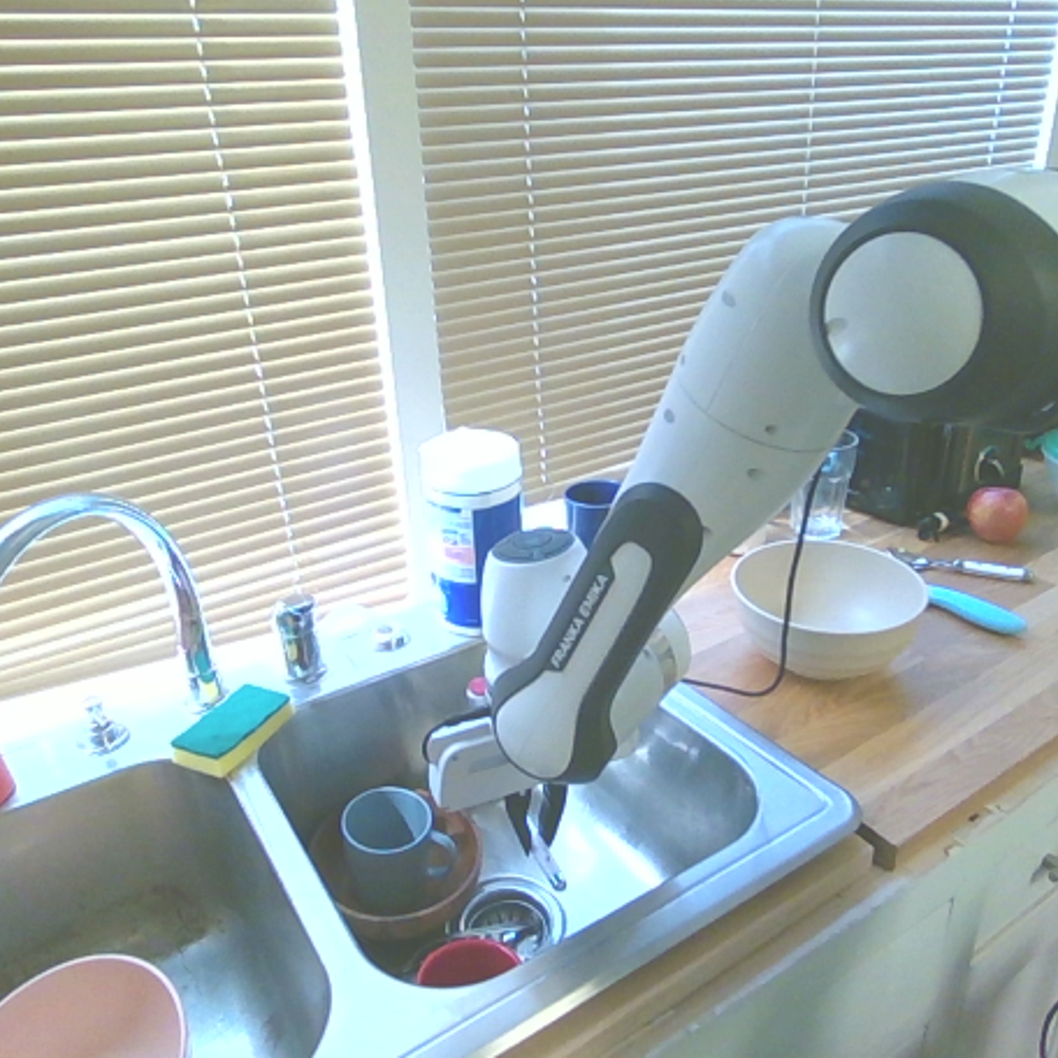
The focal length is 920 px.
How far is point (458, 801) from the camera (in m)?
0.81
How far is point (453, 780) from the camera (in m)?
0.80
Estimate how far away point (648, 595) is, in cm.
56.1
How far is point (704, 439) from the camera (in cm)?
54.0
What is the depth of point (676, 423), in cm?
55.3
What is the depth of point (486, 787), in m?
0.82
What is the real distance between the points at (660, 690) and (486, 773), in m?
0.21
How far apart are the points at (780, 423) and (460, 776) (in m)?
0.45
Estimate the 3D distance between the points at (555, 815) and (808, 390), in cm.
53.5
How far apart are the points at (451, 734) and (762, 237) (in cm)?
49.1
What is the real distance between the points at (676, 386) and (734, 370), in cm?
5.0
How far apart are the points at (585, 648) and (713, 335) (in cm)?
21.5
